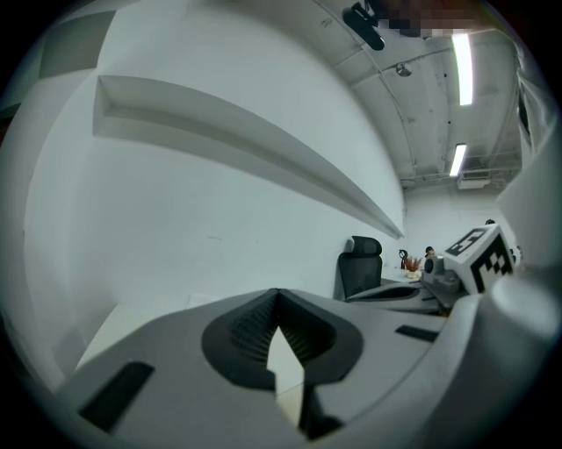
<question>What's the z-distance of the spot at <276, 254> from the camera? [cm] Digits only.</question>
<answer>61</answer>
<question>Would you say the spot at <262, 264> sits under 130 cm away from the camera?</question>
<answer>Yes.</answer>
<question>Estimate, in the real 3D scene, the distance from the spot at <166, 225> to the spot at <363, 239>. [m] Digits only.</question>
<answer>1.28</answer>
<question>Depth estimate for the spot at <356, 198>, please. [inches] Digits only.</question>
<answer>42</answer>
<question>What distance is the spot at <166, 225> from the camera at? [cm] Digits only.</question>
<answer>36</answer>
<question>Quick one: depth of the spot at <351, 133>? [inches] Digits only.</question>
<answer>34</answer>
